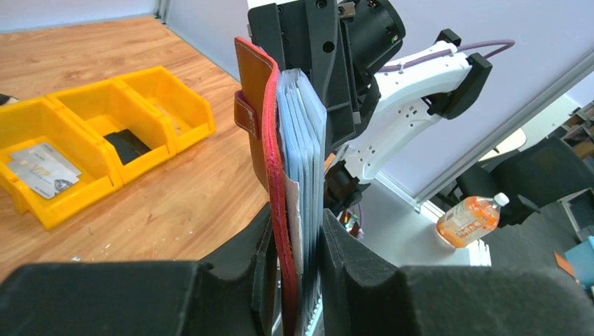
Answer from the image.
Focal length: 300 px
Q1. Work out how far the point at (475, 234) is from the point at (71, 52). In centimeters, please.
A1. 109.4 centimeters.

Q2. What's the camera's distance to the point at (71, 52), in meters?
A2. 0.662 meters.

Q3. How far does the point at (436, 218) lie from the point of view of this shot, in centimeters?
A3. 95.1 centimeters.

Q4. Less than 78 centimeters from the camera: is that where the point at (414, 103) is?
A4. Yes.

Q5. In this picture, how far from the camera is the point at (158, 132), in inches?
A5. 22.4 inches.

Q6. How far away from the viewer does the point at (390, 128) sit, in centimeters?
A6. 55.8 centimeters.

